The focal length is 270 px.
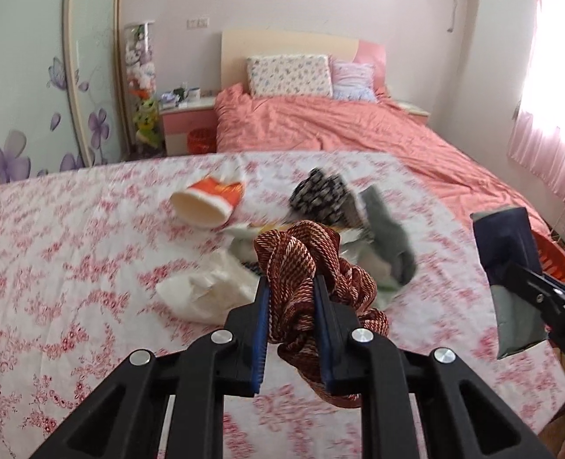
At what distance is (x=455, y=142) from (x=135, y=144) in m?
3.41

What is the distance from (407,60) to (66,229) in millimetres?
3008

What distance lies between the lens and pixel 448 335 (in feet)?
0.73

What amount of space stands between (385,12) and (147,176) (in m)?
2.67

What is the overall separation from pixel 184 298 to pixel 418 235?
30.5 cm

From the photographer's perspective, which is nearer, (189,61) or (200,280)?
(200,280)

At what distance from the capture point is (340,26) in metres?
1.87

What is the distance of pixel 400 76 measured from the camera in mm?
2280

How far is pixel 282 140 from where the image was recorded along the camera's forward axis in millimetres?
1226

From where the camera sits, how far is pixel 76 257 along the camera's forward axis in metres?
0.27

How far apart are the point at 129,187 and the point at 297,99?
5.662 feet

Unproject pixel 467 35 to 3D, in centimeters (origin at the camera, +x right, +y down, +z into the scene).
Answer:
(211.7, -221.4, 194.5)

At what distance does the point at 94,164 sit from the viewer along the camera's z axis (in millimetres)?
1446

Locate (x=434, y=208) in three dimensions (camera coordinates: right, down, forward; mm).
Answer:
(252, -32, 400)

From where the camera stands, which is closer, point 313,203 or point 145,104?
point 313,203

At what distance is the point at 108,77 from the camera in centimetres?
151.2

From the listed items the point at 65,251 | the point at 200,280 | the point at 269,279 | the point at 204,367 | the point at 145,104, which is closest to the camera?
the point at 204,367

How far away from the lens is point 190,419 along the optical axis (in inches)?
1.82

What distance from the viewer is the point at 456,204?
86.9cm

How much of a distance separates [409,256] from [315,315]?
0.627 feet

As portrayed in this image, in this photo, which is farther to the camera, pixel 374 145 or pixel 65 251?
pixel 374 145

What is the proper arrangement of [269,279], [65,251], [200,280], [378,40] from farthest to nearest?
1. [378,40]
2. [65,251]
3. [200,280]
4. [269,279]

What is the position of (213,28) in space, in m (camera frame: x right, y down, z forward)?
(-0.574, -1.608, 1.685)
